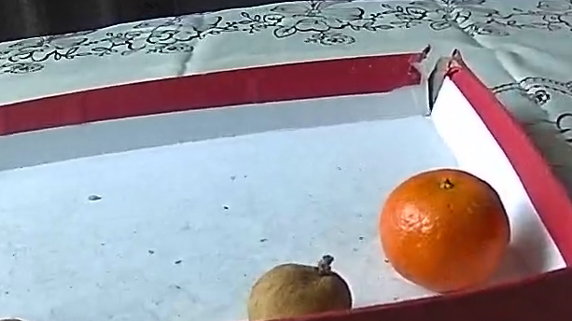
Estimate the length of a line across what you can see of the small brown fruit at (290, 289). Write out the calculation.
Actual size ≈ 2.9 cm
Edge pixels: (249, 295), (345, 282)
Apparent size = √((345 − 249)² + (295 − 282)²) = 97 px
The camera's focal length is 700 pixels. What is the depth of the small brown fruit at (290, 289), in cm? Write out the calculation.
Distance = focal length × actual size ÷ apparent size = 700 × 2.9 ÷ 97 = 20.9 cm
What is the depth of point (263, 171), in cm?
31.6
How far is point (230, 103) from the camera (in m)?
0.340
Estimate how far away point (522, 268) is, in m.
0.245
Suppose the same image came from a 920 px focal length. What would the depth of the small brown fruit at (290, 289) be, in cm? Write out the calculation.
Distance = focal length × actual size ÷ apparent size = 920 × 2.9 ÷ 97 = 27.5 cm
